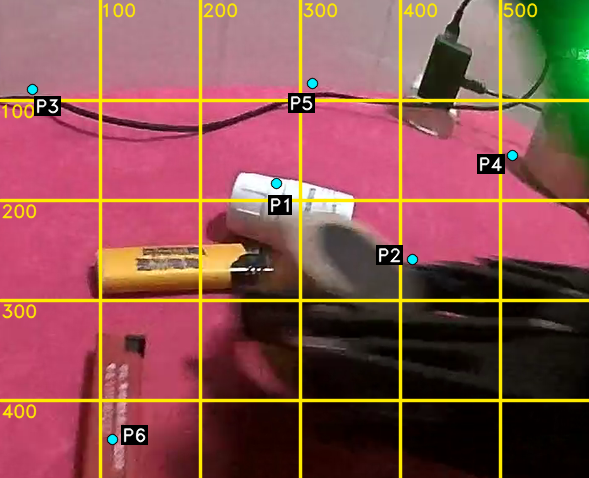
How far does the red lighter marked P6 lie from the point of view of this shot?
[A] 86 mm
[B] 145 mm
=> [B] 145 mm
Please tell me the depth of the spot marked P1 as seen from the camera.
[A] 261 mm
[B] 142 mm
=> [A] 261 mm
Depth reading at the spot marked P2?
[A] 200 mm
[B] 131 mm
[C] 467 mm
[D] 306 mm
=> [D] 306 mm
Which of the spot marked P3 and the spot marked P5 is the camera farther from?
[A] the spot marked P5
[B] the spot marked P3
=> [A] the spot marked P5
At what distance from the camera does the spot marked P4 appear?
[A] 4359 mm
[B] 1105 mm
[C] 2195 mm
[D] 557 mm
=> [D] 557 mm
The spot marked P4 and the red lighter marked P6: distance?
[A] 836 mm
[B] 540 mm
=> [B] 540 mm
